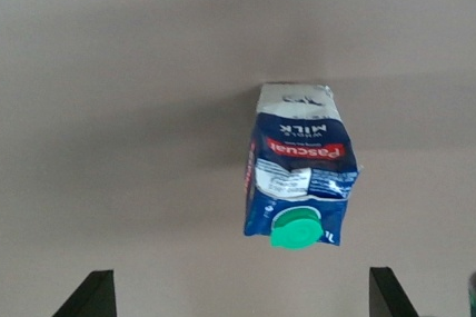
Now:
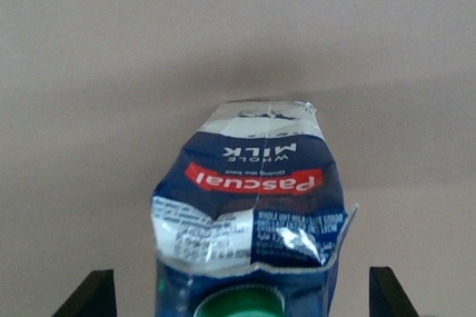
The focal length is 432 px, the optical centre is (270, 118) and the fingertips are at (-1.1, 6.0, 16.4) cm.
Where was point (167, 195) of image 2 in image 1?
[265, 158]
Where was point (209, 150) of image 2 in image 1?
[271, 127]
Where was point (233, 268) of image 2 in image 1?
[298, 197]
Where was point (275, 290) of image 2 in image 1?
[317, 210]
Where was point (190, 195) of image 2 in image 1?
[273, 157]
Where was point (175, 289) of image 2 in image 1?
[264, 205]
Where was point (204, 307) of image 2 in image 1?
[280, 216]
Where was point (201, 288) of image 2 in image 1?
[280, 206]
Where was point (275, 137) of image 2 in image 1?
[311, 119]
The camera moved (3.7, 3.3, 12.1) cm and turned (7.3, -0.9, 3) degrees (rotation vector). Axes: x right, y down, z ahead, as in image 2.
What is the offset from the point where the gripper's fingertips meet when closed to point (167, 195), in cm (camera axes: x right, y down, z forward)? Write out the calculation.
Match in image 1: (265, 158)
Lens distortion: small
Corrected for the turn = (265, 158) rotated by (-7.3, 0.9, -3) degrees = (275, 214)
Disparity in x = 275 - 167 = 108 px
Pixels from centre = 275 - 270 = 5 px
Depth = (focal length × move right - pixels from centre × move ahead) / disparity = (432 × 3.7 - 5 × 12.1) / 108 = (1598.4 - 60.5) / 108 = 1537.9 / 108 = 14.2 cm
Right of the camera = (x - centre x) × depth / focal length = (167 - 270) × 14.2 / 432 = -3.4 cm
Down from the camera = (y - centre y) × depth / focal length = (195 - 118) × 14.2 / 432 = 2.5 cm
From the fingertips = (right, down, depth) - fingertips = (-3.4, 2.5, 14.2) - (-1.1, 6.0, 16.4) = (-2.3, -3.5, -2.2) cm
If I closed now, would that point be between the fingertips? no
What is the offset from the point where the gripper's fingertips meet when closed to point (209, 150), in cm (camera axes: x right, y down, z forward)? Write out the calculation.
Match in image 1: (271, 127)
Lens distortion: small
Corrected for the turn = (271, 127) rotated by (-7.3, 0.9, -3) degrees = (280, 182)
Disparity in x = 280 - 209 = 71 px
Pixels from centre = 280 - 270 = 10 px
Depth = (focal length × move right - pixels from centre × move ahead) / disparity = (432 × 3.7 - 10 × 12.1) / 71 = (1598.4 - 121) / 71 = 1477.4 / 71 = 20.8 cm
Right of the camera = (x - centre x) × depth / focal length = (209 - 270) × 20.8 / 432 = -2.9 cm
Down from the camera = (y - centre y) × depth / focal length = (150 - 118) × 20.8 / 432 = 1.5 cm
From the fingertips = (right, down, depth) - fingertips = (-2.9, 1.5, 20.8) - (-1.1, 6.0, 16.4) = (-1.8, -4.5, 4.4) cm
If I closed now, would that point be between the fingertips? no
